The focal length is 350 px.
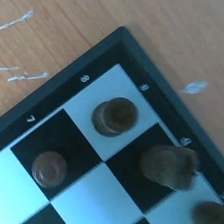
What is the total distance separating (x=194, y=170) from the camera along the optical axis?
13.1 cm

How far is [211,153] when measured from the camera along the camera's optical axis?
17.1 cm

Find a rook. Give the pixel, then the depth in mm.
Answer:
(112,117), 135 mm

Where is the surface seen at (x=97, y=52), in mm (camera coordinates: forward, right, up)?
(168, -7, 28)

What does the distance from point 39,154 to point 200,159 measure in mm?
75

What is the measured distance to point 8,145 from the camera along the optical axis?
15.8 cm

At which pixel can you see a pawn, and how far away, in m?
(50, 169), 0.134 m

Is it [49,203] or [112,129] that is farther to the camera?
[49,203]

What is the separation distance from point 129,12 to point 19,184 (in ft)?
0.340

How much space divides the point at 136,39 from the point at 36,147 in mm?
76

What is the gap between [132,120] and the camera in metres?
0.137

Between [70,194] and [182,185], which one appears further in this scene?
[70,194]

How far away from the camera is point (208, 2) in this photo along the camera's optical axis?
0.639ft

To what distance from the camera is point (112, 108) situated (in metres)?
0.135

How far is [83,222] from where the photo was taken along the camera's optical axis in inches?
6.27

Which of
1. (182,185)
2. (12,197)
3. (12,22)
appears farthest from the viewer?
(12,22)

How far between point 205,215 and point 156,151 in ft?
0.118

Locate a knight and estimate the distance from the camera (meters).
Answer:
(169, 167), 0.135 meters

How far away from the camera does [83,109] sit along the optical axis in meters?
0.164

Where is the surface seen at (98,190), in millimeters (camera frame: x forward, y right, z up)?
(162, -6, -37)
